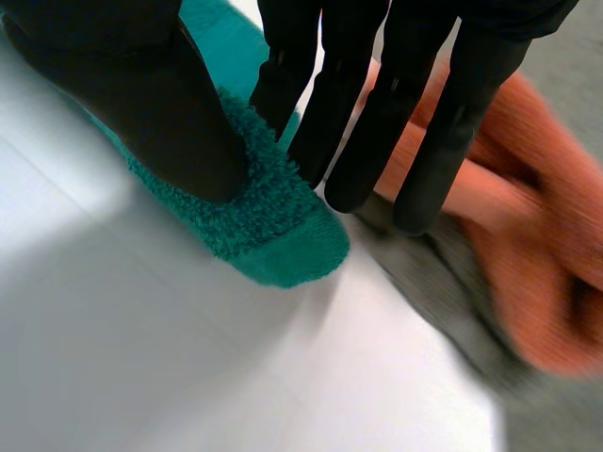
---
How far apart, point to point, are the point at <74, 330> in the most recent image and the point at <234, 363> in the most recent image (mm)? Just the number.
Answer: 60
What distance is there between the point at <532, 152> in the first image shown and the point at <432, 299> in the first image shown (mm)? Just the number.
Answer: 105
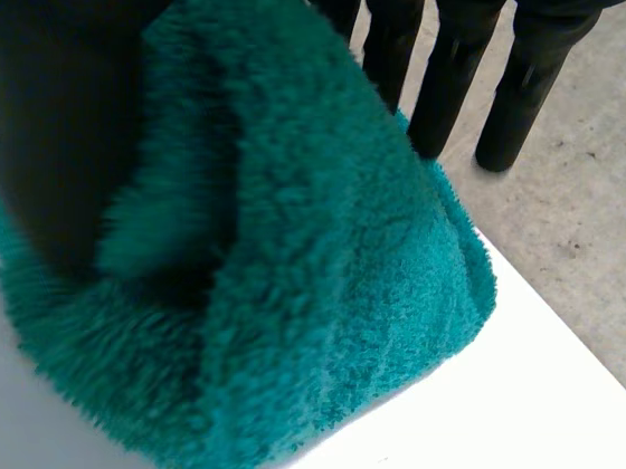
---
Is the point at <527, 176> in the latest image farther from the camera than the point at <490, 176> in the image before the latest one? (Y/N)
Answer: Y
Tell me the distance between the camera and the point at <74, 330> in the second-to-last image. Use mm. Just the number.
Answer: 124
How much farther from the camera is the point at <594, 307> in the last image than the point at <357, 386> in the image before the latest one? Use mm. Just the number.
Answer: 373
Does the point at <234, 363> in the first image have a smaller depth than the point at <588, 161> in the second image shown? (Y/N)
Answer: Y
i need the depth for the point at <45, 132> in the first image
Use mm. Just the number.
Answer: 149
